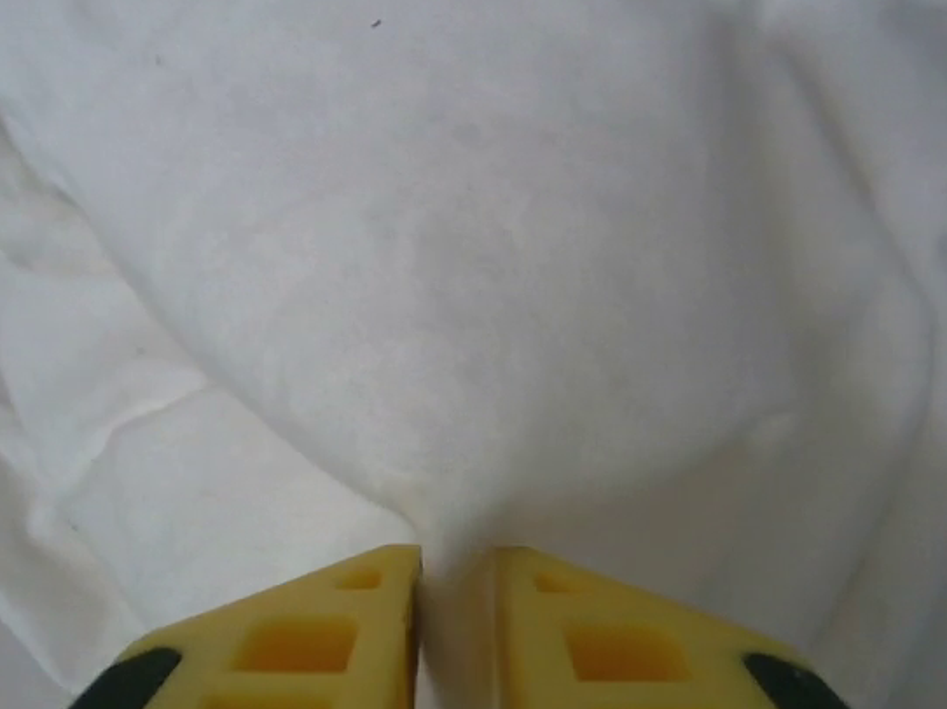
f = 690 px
gripper axis vs the white cloth at <448, 233>: inside 0.8 inches?
no

With 0.8 inches more along my pointing direction, would I still be short of the white cloth at <448, 233>?
yes

